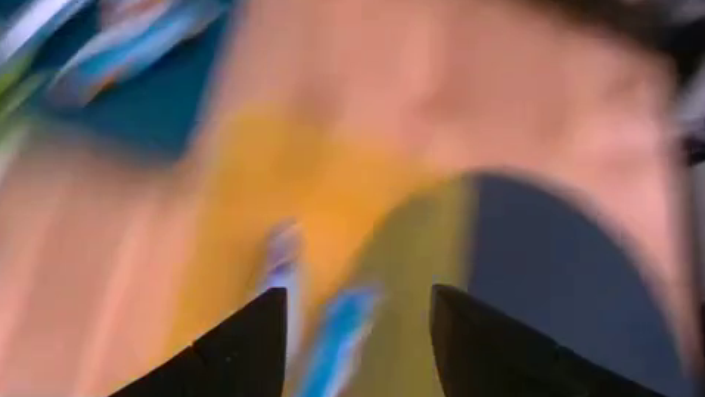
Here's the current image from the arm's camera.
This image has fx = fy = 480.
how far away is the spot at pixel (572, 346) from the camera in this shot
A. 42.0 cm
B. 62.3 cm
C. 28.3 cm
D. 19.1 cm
A
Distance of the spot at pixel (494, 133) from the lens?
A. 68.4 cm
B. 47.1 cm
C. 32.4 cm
B
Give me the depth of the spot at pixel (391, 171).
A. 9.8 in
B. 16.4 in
B
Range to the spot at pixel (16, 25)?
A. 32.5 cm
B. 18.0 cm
A
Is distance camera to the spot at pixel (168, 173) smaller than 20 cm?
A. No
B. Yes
A
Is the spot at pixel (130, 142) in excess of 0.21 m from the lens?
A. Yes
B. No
A
